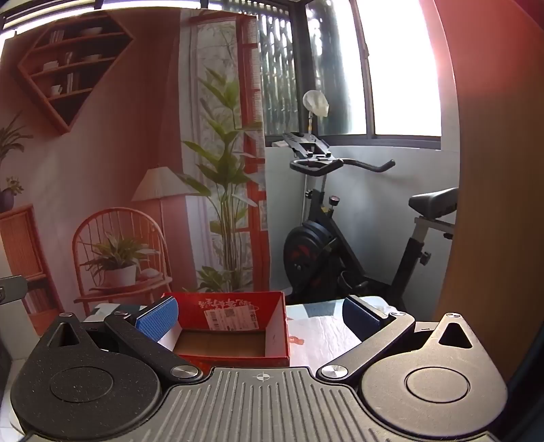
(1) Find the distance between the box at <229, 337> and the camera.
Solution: Roughly 630 mm
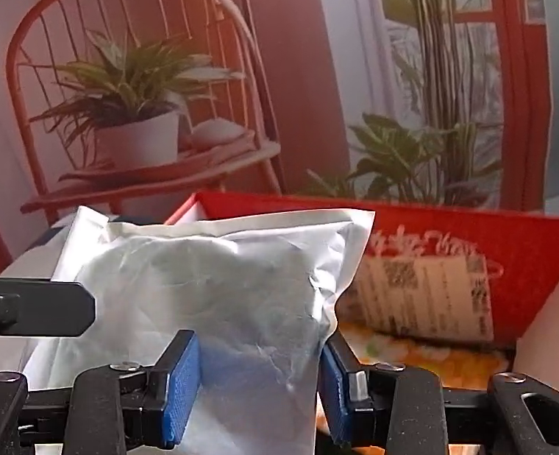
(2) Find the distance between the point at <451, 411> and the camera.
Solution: Roughly 89 mm
